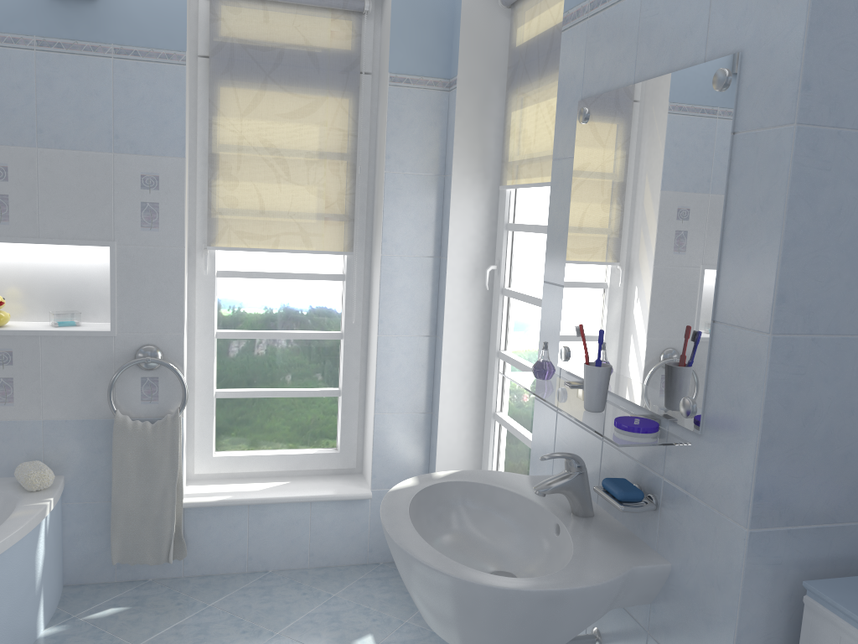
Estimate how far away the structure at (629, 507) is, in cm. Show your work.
Opposite edges: (594, 491), (656, 502)
Physical size ≈ 13.1 cm
Size in pixels = √((656 - 594)² + (502 - 491)²) = 63 px
Focal length ≈ 740 px
Distance = focal length · physical size / size in pixels = 740 · 13.1 / 63 = 153.9 cm
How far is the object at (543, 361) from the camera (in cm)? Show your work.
Opposite edges: (547, 342), (533, 375)
Physical size ≈ 8.8 cm
Size in pixels = √((547 - 533)² + (375 - 342)²) = 36 px
Distance = focal length · physical size / size in pixels = 740 · 8.8 / 36 = 180.9 cm
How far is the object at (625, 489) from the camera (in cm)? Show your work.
Opposite edges: (604, 478), (639, 502)
Physical size ≈ 8.8 cm
Size in pixels = √((639 - 604)² + (502 - 478)²) = 42 px
Distance = focal length · physical size / size in pixels = 740 · 8.8 / 42 = 155.0 cm
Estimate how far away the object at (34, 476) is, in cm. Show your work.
Opposite edges: (14, 475), (54, 475)
Physical size ≈ 14.7 cm
Size in pixels = 54 - 14 = 40 px
Distance = focal length · physical size / size in pixels = 740 · 14.7 / 40 = 271.9 cm
